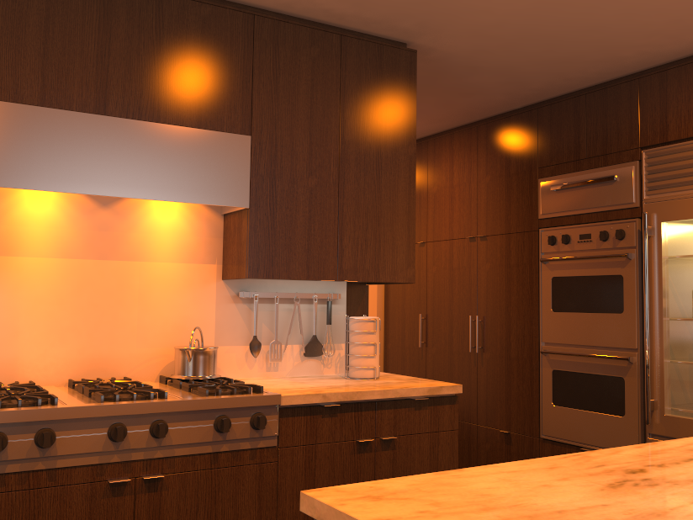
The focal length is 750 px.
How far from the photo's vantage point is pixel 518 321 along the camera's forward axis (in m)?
4.83

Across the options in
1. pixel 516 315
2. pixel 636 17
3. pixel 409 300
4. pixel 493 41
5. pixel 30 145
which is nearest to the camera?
pixel 30 145

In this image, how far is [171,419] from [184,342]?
0.74 m

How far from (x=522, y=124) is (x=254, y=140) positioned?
2266 millimetres

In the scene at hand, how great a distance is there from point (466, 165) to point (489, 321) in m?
1.15

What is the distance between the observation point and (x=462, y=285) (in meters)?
5.35

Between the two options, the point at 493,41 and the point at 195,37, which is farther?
the point at 493,41

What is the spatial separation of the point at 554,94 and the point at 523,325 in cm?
148

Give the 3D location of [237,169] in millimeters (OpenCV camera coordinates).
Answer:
(-468, -390, 3224)

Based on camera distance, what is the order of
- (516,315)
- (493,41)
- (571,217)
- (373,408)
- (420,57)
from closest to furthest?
(373,408) → (493,41) → (420,57) → (571,217) → (516,315)

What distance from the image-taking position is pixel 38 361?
10.1 ft

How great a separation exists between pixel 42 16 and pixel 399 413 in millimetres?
2120

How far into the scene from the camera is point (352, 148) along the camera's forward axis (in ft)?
11.6

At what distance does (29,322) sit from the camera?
3075mm

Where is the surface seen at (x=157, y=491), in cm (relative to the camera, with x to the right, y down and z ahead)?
(-66, 81, 266)

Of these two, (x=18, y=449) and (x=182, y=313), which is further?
(x=182, y=313)

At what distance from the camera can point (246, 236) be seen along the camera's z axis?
10.7 ft

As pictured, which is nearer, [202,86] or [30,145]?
[30,145]

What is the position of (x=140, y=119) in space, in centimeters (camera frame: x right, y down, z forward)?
(-83, -57, 303)

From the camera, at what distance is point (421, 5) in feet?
10.7

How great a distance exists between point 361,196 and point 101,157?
46.9 inches

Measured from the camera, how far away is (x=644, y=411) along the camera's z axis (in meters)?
4.00

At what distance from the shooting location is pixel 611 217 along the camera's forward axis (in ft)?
13.8
